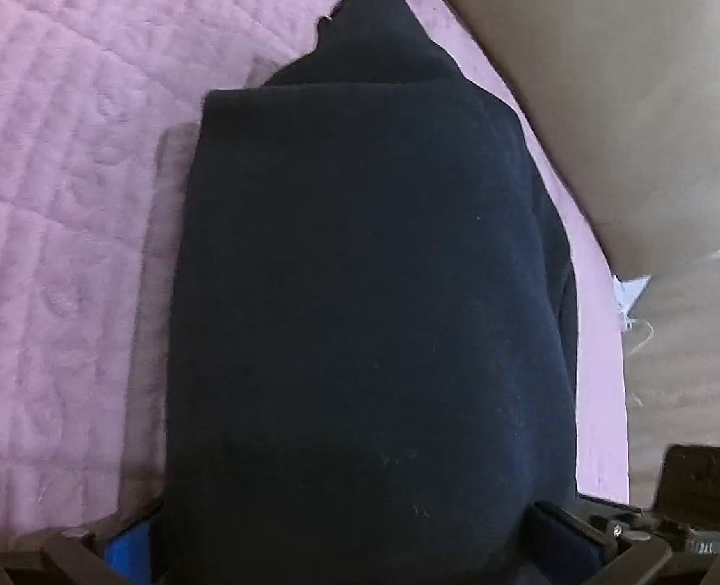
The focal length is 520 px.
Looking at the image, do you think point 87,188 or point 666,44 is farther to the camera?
point 666,44

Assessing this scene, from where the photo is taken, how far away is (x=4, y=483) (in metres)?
0.09

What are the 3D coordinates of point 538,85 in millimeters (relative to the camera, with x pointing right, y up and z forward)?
(199, 244, 548)

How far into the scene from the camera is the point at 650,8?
1.415ft

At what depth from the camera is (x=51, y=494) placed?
0.10 meters

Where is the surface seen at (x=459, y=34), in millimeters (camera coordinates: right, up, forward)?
(90, 247, 448)

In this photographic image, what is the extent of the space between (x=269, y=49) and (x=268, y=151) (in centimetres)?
9.4

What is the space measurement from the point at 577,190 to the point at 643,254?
0.26 metres

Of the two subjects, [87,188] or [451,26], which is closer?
[87,188]

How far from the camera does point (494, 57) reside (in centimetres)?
51.5

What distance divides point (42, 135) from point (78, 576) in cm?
11.0

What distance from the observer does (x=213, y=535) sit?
111mm

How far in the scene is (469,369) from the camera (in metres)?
0.13

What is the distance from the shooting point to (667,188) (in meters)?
0.69

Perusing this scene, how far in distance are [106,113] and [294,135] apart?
0.189 feet

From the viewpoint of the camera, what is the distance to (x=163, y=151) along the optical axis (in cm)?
15.4

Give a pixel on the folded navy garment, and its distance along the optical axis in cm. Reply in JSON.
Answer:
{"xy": [362, 316], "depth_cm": 13.3}

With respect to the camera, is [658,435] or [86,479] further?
[658,435]
